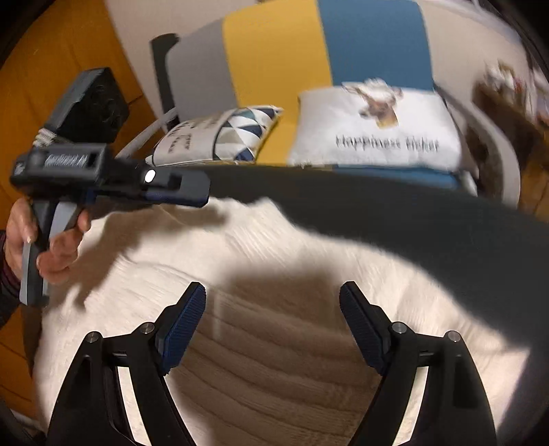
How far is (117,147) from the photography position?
3.406 ft

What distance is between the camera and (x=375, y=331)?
68 millimetres

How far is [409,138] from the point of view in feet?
1.330

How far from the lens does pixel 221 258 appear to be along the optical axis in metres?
0.175

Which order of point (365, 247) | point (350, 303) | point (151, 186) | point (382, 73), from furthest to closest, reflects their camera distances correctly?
point (382, 73) → point (365, 247) → point (151, 186) → point (350, 303)

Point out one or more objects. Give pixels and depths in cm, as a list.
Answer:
- white lettered cushion (377, 137): 43.9 cm
- cream knitted sweater (275, 309): 13.9 cm
- sofa (275, 51): 55.2 cm
- triangle-patterned cushion (223, 134): 59.1 cm

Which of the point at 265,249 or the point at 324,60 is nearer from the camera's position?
the point at 265,249

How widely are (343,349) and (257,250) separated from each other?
0.100 m

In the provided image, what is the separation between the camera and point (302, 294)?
141mm

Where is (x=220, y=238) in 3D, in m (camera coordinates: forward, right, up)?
(0.188, -0.045, -0.008)

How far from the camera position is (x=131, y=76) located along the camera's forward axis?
93.4 centimetres

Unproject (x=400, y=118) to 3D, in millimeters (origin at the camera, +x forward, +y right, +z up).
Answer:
(411, 333, 284)

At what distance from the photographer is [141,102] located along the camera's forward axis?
3.623 feet

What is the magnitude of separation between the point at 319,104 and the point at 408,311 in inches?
23.47

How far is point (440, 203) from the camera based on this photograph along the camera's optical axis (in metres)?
0.164

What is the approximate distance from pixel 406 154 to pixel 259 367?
537mm

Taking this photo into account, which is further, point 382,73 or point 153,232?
point 382,73

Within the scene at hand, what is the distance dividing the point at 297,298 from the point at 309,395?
6.7cm
